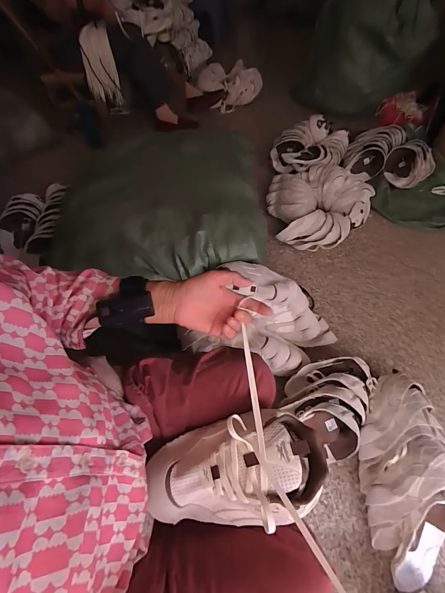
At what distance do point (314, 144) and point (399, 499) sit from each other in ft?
4.382

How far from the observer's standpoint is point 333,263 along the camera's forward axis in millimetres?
1155

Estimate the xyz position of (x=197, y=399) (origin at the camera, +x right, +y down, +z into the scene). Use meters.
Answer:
(-0.038, 0.154, 0.443)

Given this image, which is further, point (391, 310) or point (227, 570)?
point (391, 310)

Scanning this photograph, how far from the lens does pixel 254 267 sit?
84.1 cm

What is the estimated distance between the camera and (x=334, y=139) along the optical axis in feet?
4.415

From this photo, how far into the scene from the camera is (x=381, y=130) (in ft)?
4.622

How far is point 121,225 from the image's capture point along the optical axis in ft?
2.764

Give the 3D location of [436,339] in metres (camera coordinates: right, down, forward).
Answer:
(0.713, 0.142, 0.995)

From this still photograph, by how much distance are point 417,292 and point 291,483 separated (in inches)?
39.73

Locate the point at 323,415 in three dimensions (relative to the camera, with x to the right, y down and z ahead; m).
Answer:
(0.267, 0.318, 0.790)

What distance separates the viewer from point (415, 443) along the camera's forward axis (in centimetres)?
67.7

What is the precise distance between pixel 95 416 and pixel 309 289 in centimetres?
92.2

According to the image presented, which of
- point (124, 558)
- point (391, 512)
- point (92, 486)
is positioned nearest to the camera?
point (92, 486)

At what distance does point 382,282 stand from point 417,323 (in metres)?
0.183

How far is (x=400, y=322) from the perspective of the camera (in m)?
1.017

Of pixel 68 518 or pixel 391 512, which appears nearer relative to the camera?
pixel 68 518

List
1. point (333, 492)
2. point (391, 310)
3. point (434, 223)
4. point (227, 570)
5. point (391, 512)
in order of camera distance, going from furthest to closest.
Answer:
point (434, 223) > point (391, 310) > point (333, 492) > point (391, 512) > point (227, 570)

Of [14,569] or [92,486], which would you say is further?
[92,486]

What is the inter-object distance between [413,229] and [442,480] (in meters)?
0.970

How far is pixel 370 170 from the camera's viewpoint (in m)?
1.374

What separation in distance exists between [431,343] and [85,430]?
108.7 centimetres

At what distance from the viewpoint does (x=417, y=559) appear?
64.5cm
